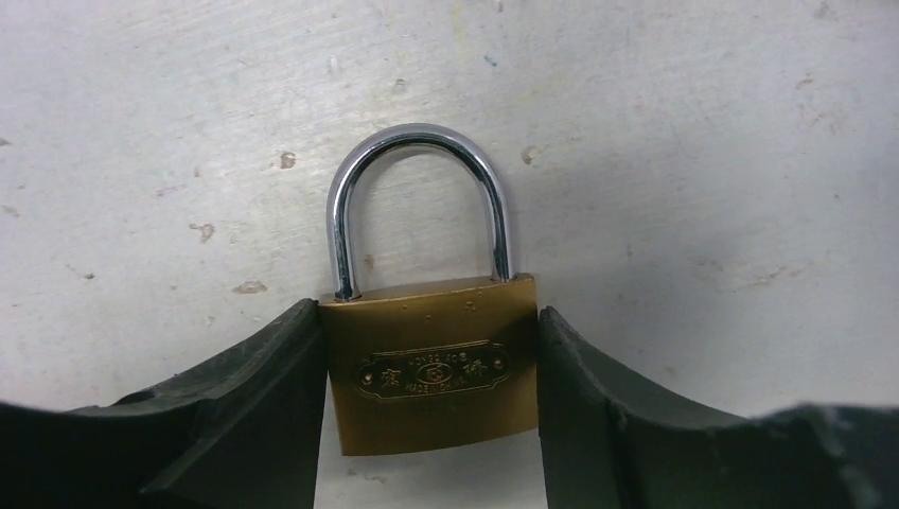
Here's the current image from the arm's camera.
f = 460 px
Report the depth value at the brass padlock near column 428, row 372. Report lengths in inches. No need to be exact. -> 5 inches.
